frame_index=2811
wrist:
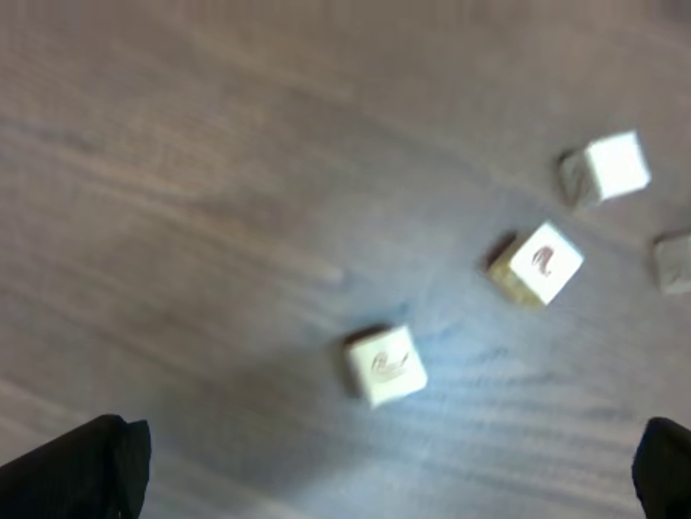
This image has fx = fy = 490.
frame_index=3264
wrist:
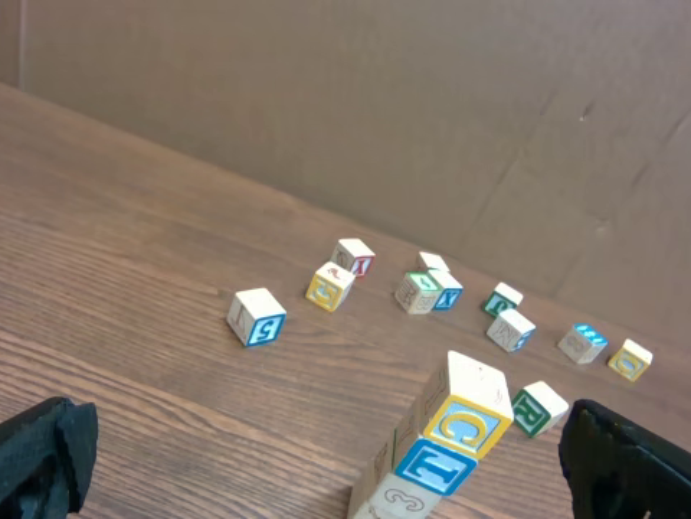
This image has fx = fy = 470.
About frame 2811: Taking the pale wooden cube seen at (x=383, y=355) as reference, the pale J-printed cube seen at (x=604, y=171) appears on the right side in the photo.
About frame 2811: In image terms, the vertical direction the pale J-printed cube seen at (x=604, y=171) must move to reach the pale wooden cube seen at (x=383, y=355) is down.
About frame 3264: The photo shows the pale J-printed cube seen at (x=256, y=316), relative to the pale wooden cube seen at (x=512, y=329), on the left.
